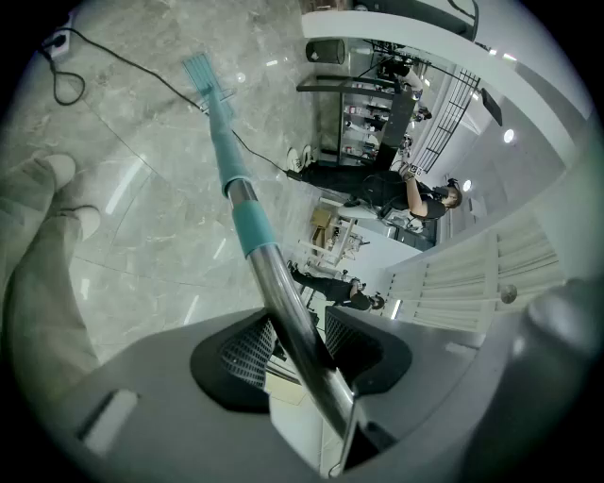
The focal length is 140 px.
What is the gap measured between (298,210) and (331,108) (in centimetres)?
128.1

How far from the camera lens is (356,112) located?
891mm

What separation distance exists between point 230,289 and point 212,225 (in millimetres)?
621

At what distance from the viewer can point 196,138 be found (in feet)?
1.418

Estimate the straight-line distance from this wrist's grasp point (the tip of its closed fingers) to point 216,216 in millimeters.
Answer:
790

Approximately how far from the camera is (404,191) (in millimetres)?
923

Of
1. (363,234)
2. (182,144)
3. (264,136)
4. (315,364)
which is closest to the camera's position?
(315,364)

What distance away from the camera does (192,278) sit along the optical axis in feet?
2.252

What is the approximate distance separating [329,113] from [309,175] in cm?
91.7

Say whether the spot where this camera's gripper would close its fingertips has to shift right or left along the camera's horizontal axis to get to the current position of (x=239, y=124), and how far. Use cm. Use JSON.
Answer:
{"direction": "left", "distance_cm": 33.2}

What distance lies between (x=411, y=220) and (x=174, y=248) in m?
1.585

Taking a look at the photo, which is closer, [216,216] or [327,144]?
[216,216]

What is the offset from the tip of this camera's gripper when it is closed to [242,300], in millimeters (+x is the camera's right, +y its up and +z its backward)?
(-621, -563, -1213)

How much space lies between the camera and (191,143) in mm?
423

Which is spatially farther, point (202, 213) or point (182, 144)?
point (202, 213)

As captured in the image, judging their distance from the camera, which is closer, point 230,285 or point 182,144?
point 182,144

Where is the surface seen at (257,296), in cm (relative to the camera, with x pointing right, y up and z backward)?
(-55.6, -70.0, -164.2)

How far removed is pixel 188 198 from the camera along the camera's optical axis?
0.520 metres

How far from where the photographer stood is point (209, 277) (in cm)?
81.7

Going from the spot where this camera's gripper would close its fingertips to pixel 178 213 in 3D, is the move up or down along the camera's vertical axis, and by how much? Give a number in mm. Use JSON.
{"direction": "up", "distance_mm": 169}

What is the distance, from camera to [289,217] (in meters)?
1.659

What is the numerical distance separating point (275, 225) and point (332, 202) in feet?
4.971

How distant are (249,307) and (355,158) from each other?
7.422 ft

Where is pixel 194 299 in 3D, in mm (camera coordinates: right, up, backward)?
(-680, -378, -738)

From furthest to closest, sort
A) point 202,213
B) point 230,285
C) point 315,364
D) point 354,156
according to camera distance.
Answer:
point 354,156
point 230,285
point 202,213
point 315,364

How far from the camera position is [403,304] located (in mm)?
3197

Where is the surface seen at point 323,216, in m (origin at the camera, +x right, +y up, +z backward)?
(0.383, 0.433, -2.564)
